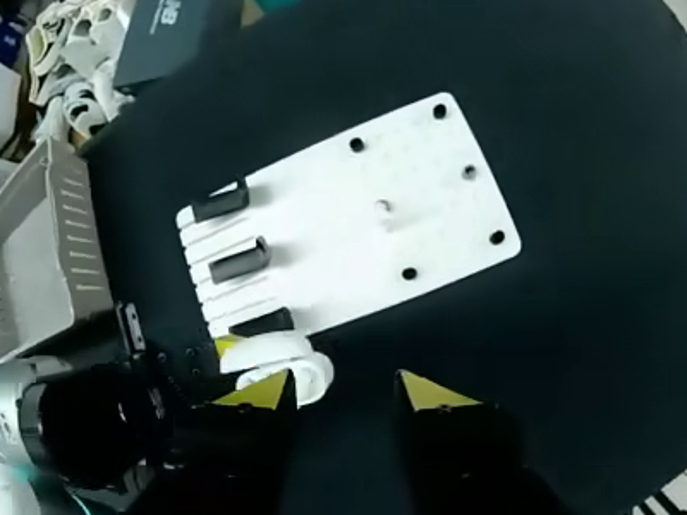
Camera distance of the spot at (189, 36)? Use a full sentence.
From the viewpoint of this photo, the spot at (189, 36) is 52.2cm away.

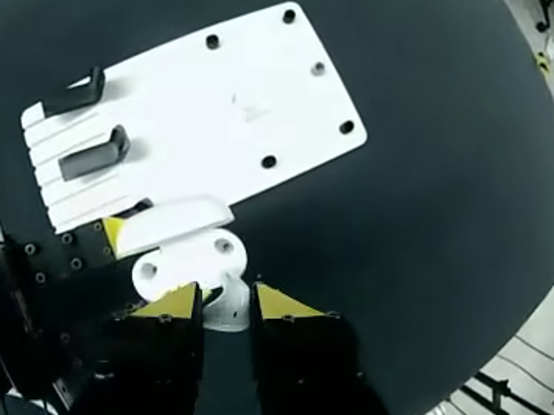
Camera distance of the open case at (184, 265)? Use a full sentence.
From the viewpoint of this photo, the open case at (184, 265) is 13.5cm away.

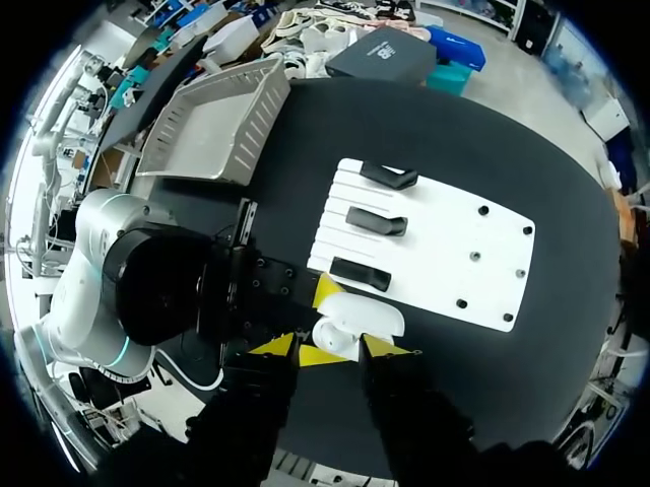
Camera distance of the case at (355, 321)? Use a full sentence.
From the viewpoint of this photo, the case at (355, 321) is 11.1cm away.

